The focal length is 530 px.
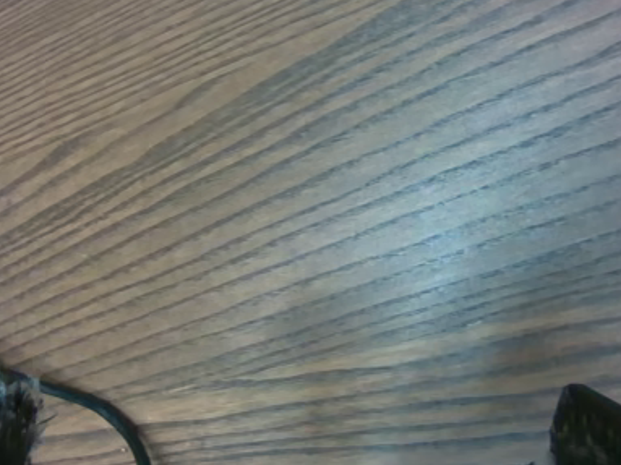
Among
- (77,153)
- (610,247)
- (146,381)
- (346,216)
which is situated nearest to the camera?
(610,247)

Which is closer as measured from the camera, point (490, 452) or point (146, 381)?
point (490, 452)

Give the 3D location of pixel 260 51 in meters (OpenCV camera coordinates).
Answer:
(-0.020, -0.073, 0.210)

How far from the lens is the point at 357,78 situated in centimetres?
19.6

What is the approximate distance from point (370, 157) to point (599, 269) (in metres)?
0.083

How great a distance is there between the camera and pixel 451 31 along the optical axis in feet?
0.609

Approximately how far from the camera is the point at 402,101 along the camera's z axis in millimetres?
189

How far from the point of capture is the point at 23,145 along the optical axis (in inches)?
9.74

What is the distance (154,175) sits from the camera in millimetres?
221

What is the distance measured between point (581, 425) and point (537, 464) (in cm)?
9.0

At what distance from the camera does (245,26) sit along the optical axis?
213 mm

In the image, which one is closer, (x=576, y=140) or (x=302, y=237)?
(x=576, y=140)

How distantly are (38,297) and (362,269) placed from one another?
15.1cm

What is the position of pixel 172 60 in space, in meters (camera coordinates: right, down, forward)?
(-0.060, -0.074, 0.223)

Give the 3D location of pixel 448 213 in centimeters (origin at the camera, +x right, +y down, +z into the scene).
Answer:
(4.7, -0.7, 18.1)

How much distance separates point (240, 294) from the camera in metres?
0.204

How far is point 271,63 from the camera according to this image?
0.682 feet

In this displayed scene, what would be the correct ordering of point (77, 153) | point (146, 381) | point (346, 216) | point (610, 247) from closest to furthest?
point (610, 247) < point (346, 216) < point (146, 381) < point (77, 153)

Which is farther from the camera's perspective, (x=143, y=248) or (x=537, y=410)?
(x=143, y=248)

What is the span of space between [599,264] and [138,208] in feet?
0.571

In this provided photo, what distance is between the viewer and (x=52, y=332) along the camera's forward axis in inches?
9.14

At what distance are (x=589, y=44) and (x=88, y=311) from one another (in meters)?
0.218

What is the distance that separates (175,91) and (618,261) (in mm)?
177
